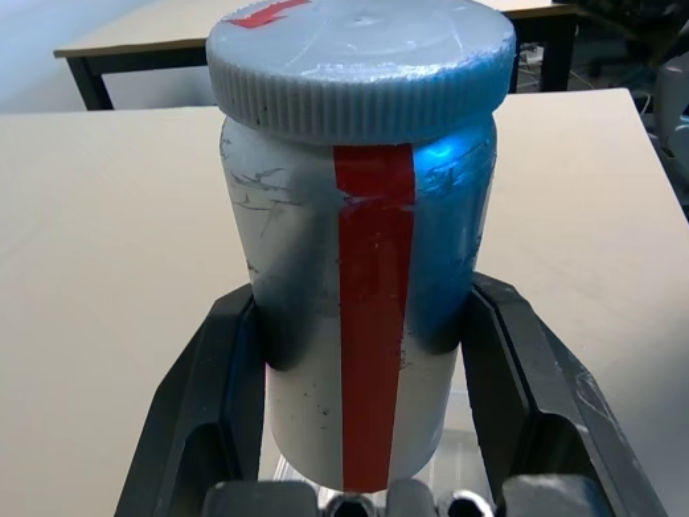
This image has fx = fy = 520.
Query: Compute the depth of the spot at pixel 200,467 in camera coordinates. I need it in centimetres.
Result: Roughly 8.0 cm.
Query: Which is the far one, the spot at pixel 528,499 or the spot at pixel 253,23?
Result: The spot at pixel 253,23.
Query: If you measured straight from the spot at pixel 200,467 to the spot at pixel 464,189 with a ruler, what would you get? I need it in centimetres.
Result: Roughly 6.4 cm.
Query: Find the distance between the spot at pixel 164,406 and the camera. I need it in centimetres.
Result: Roughly 8.4 cm.
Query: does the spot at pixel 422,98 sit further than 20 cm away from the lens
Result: No.
